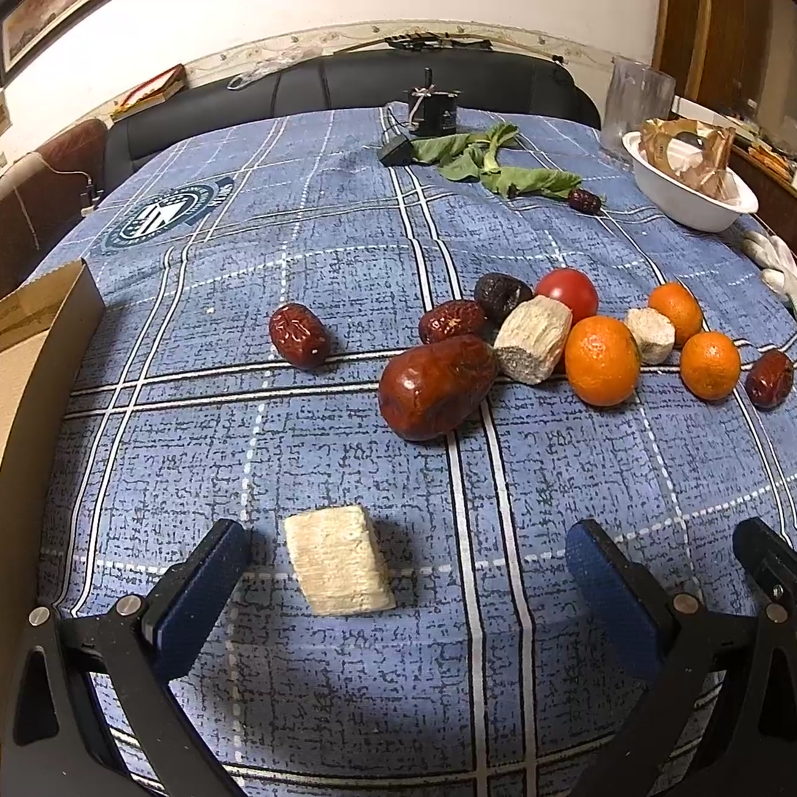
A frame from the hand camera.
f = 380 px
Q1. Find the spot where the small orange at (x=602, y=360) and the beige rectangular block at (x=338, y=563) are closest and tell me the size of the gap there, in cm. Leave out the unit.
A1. 9

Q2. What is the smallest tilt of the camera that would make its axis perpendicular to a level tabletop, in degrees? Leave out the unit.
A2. 36

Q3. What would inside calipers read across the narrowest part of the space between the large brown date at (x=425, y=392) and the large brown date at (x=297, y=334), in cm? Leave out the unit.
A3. 3

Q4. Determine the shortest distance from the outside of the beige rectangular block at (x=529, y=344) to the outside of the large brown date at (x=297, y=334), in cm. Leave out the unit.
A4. 6

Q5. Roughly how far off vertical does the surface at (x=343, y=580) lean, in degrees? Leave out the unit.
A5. 69

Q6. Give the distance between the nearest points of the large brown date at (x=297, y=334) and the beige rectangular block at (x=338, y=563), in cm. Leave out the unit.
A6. 7

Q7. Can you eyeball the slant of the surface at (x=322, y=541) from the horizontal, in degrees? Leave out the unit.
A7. 5

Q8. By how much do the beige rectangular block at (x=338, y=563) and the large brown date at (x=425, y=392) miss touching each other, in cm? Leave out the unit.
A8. 3

